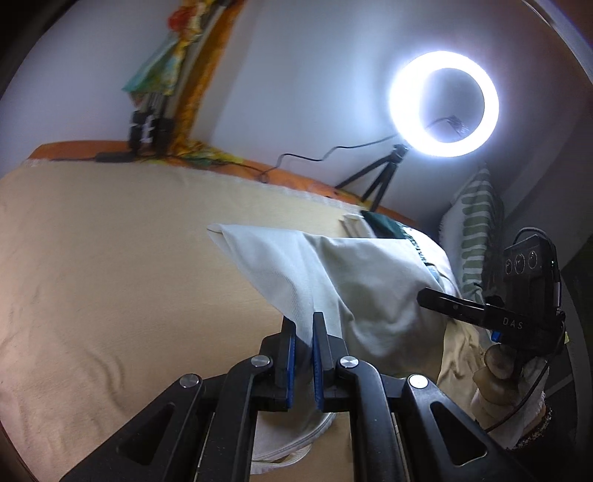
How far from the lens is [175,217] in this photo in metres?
0.246

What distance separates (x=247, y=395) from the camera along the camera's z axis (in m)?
0.063

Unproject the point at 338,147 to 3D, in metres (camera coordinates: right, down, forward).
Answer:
(0.087, -0.248, 0.468)

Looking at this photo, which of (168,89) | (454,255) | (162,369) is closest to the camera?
(162,369)

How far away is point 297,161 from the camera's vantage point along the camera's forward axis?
47.6 centimetres

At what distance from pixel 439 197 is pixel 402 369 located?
0.809 meters

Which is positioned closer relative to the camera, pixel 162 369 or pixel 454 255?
pixel 162 369

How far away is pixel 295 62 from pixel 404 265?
0.374 metres

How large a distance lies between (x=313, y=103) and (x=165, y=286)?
1.318 feet

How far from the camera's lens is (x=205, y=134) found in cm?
35.8

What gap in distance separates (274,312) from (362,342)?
10.7cm

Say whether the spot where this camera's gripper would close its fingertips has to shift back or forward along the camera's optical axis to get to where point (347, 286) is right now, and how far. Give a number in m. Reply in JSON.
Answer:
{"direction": "forward", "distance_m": 0.043}

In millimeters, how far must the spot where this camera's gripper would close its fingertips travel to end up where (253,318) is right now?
99

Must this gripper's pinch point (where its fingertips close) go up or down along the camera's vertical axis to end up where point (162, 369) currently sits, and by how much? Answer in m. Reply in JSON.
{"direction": "down", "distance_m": 0.055}

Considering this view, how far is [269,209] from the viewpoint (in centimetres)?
34.9

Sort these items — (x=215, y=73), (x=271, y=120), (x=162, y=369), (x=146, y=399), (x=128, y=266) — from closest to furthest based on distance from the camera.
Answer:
1. (x=146, y=399)
2. (x=162, y=369)
3. (x=128, y=266)
4. (x=215, y=73)
5. (x=271, y=120)

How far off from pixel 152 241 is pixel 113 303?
8.5 cm

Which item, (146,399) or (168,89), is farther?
(168,89)

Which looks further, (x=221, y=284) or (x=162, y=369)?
(x=221, y=284)

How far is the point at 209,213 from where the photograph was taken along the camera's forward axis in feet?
0.917

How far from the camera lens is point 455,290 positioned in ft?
1.362

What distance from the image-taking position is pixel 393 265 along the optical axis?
8.08 inches

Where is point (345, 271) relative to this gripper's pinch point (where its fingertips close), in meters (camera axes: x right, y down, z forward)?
(0.037, -0.023, 0.050)

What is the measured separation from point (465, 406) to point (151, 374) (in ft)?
1.658

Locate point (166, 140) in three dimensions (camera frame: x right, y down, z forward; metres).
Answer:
(-0.213, -0.186, 0.283)

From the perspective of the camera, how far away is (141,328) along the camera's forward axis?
15.1 cm

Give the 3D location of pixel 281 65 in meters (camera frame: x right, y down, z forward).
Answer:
(-0.032, -0.330, 0.289)
